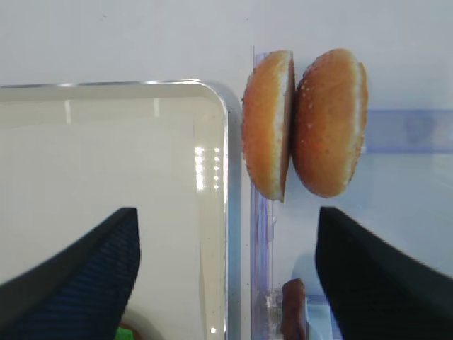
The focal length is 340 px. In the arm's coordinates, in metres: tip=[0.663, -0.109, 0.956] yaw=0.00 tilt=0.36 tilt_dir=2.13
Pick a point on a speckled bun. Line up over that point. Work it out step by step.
Speckled bun: pixel (329, 122)
Where the gripper would land: (254, 191)
Offset right in the image ~ 0.041 m
Offset up in the image ~ 0.041 m
Image right, in the arm's axes = (cos(yaw), sin(yaw)) = (cos(0.00), sin(0.00)) = (1.000, 0.000)
Image up, in the arm's axes = (-sin(yaw), cos(yaw)) = (0.000, 1.000)
Move = offset right * image right + offset up * image up = 0.041 * (1.000, 0.000) + 0.041 * (0.000, 1.000) = (0.041, 0.041) m
Goal = tip + move = (0.663, -0.109) + (0.041, 0.041) = (0.704, -0.068) m
Length of the move = sqrt(0.041**2 + 0.041**2) = 0.058 m
Lined up already (within 0.02 m)? 0.058 >= 0.02, so no
